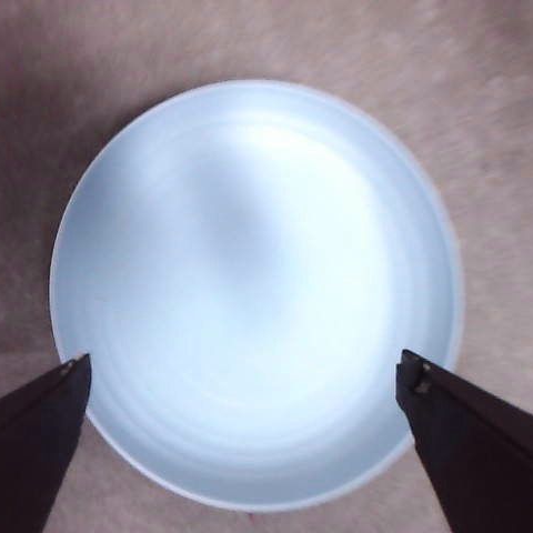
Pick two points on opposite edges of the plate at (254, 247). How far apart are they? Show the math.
True span: about 20.4 cm
Edge pixels: (153, 478), (356, 109)
Span in pixels = sqrt((356 - 153)^2 + (478 - 109)^2) = 421 px
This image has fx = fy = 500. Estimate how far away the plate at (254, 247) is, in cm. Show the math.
Distance = focal length * true span / span in pixels = 500 * 20.4 / 421 = 24.2 cm
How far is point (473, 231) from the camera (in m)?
0.302
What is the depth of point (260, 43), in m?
0.282
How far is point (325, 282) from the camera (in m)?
0.270
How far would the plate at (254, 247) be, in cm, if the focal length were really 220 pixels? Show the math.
Distance = focal length * true span / span in pixels = 220 * 20.4 / 421 = 10.7 cm
